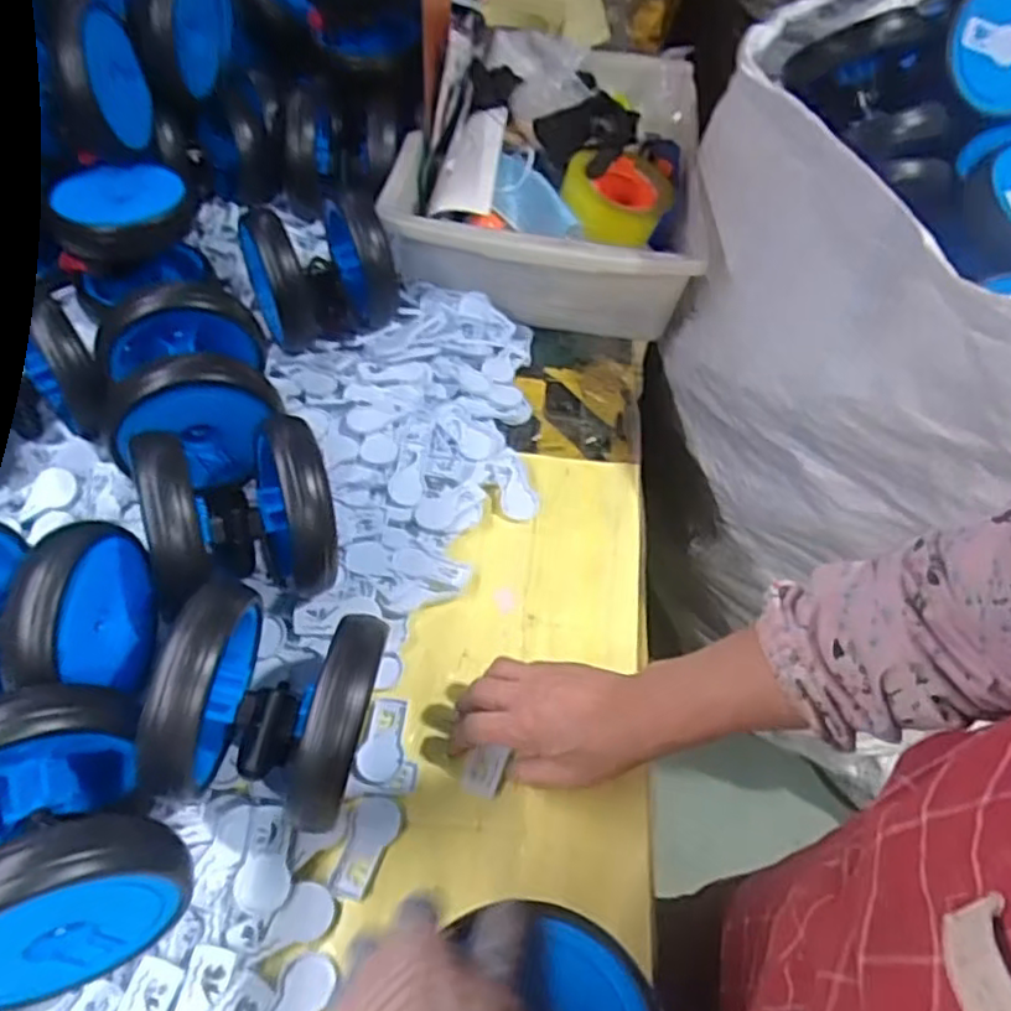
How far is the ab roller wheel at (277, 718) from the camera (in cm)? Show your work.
Endpoints: (228, 578), (172, 797)
Physical span ≈ 14.5 cm
Apparent span = √((228 - 172)² + (797 - 578)²) = 226 px
Focal length ≈ 800 px
Depth = focal length · physical span / apparent span = 800 · 14.5 / 226 = 51.3 cm
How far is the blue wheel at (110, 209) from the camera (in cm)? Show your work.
Endpoints: (45, 215), (192, 215)
Physical span ≈ 14.1 cm
Apparent span = 192 - 45 = 147 px
Depth = focal length · physical span / apparent span = 800 · 14.1 / 147 = 76.7 cm
